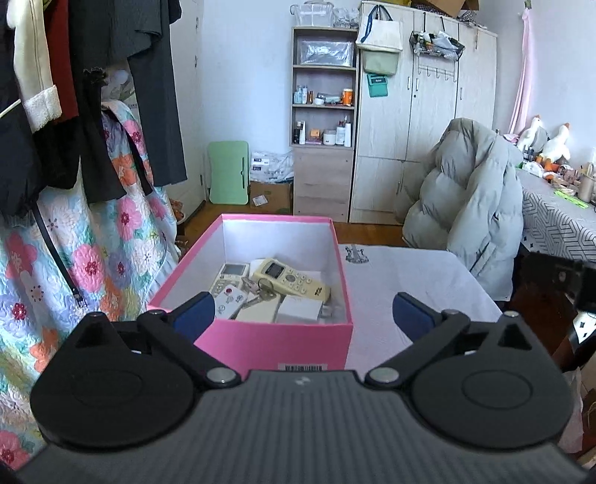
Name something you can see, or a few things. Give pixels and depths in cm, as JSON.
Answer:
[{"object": "cream remote", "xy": [291, 280], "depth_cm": 43.6}, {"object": "wardrobe", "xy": [428, 112], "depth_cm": 176.4}, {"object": "grey puffer coat", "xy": [466, 209], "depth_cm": 77.7}, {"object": "floral quilt", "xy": [75, 261], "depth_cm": 62.3}, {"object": "white cloth", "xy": [410, 283], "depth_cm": 48.9}, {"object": "open pink box", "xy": [276, 343], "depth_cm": 24.2}]

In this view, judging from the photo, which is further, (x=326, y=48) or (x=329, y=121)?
(x=329, y=121)

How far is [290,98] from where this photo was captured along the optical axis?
186.8cm

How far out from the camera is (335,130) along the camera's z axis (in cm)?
208.1

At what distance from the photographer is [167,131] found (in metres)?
0.878

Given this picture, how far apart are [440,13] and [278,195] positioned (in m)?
2.032

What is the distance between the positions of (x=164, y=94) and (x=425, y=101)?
5.679ft

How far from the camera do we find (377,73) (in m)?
1.628

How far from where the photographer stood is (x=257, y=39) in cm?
186.4

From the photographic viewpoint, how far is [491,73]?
153.5 cm

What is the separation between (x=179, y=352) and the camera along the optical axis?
0.065 m

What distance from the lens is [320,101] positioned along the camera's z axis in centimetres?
195.0

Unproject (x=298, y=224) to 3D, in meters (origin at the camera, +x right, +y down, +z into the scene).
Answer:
(-0.001, -0.011, 0.496)

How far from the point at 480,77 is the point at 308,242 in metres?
2.121

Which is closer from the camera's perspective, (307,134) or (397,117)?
(397,117)

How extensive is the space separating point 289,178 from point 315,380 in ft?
7.441

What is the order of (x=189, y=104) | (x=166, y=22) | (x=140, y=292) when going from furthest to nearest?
(x=189, y=104)
(x=140, y=292)
(x=166, y=22)

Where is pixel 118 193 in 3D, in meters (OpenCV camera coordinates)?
(-0.638, -0.131, 0.826)
